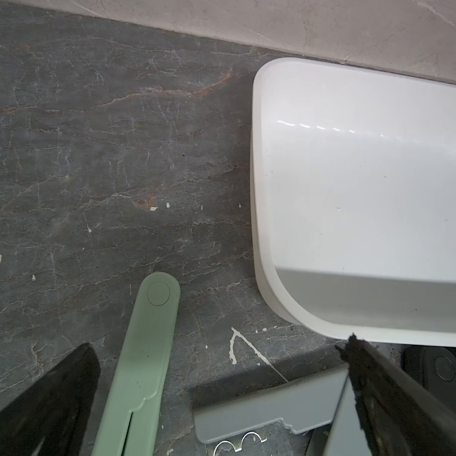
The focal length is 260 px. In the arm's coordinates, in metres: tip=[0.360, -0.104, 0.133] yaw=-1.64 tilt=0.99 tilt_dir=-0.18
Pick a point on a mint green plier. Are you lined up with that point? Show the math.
Mint green plier: at (143, 355)
Going straight down, the gripper lands at: (200, 368)
Gap right in the picture ≈ -0.041 m
Gap up in the picture ≈ 0.007 m
Picture right, in the arm's axes = (cos(yaw), sin(yaw)) = (cos(-1.64), sin(-1.64)) = (-0.069, -0.998)
Picture up, in the arm's axes = (-sin(yaw), cos(yaw)) = (0.998, -0.069)
Move = gap right × picture right + gap up × picture up = -0.041 × (-0.069, -0.998) + 0.007 × (0.998, -0.069) = (0.010, 0.040) m
Goal = tip + move = (0.360, -0.104) + (0.010, 0.040) = (0.370, -0.064) m
Distance to move = √(0.010² + 0.040²) = 0.041 m
Lined up (within 0.02 m)? 0.041 ≥ 0.02, so no
